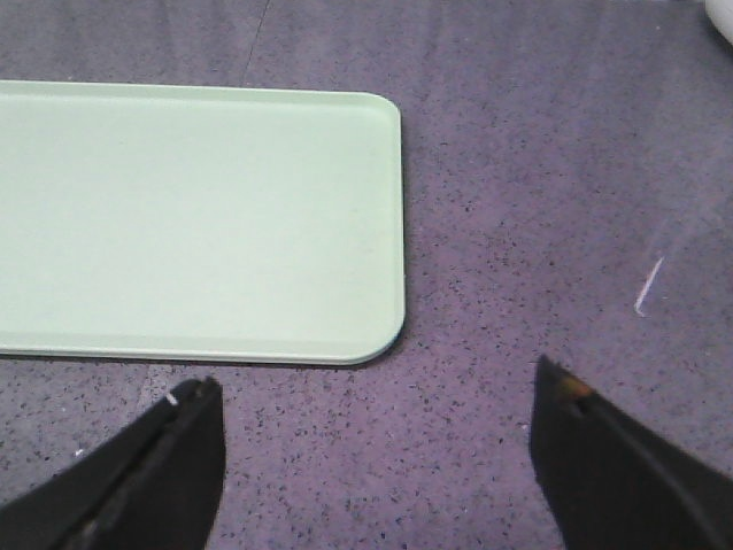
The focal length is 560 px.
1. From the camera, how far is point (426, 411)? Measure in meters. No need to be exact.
0.29m.
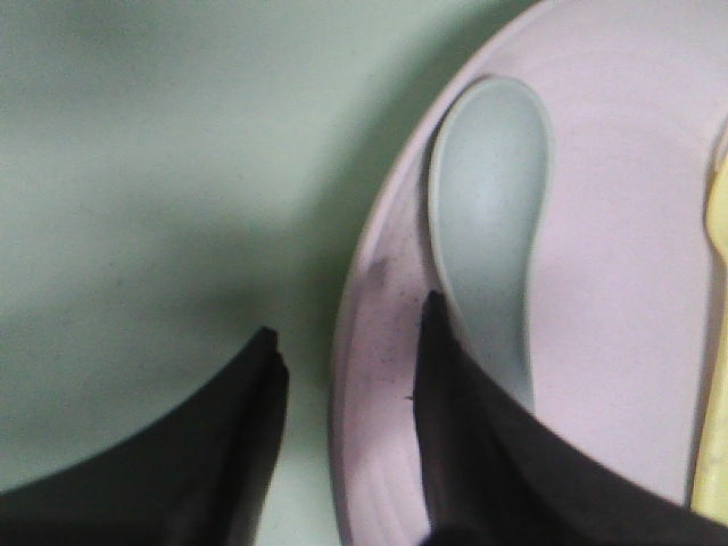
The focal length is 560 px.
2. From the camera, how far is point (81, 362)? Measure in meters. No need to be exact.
0.12m.
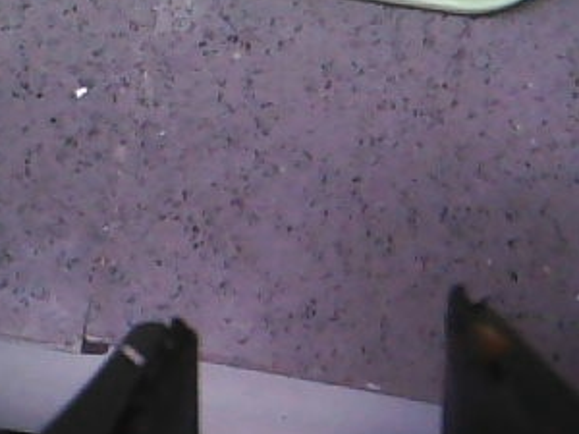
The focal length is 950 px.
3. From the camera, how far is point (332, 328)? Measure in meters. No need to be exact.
0.31m.
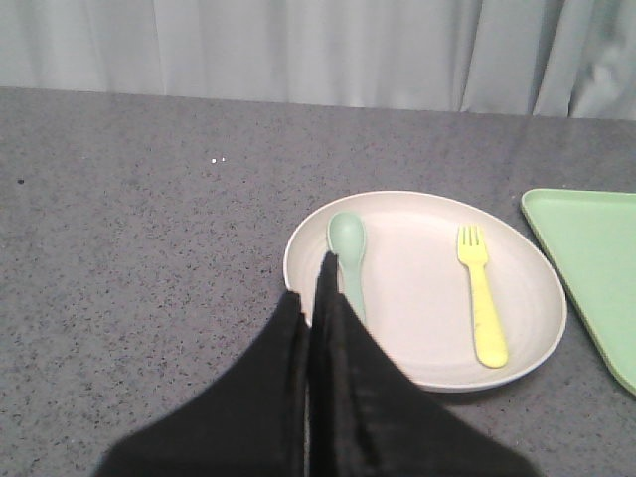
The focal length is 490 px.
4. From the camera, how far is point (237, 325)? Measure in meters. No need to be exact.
0.38m.
